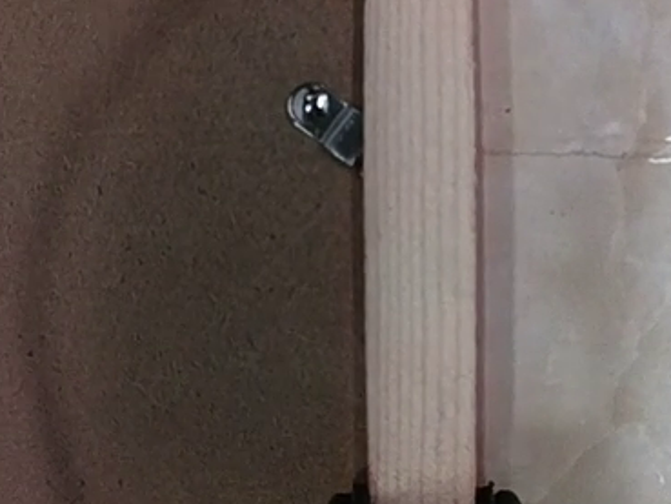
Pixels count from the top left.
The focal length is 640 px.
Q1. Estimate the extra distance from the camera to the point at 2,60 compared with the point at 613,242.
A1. 2.2 centimetres

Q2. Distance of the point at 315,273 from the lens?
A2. 10.3 centimetres

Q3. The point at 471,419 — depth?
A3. 8.0 centimetres

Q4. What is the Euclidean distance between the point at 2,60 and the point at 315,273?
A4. 8.2 centimetres

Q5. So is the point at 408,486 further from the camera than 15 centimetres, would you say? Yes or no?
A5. No

